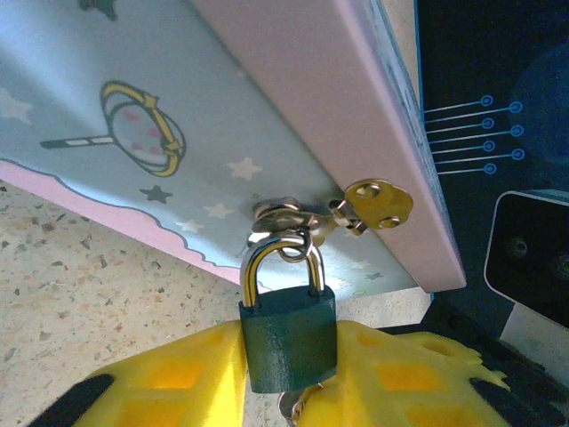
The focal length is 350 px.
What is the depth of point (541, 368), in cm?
12.5
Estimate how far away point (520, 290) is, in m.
0.13
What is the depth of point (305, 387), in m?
0.09
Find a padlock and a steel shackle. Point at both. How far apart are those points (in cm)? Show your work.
Padlock: at (287, 324), depth ≈ 8.1 cm
Steel shackle: at (287, 239), depth ≈ 8.2 cm
Offset across the image ≈ 2.0 cm
Depth offset = 8.2 − 8.1 = 0.1 cm
Distance = √(offset across the image² + depth offset²) = √(2.0² + 0.1²) = 2.0 cm
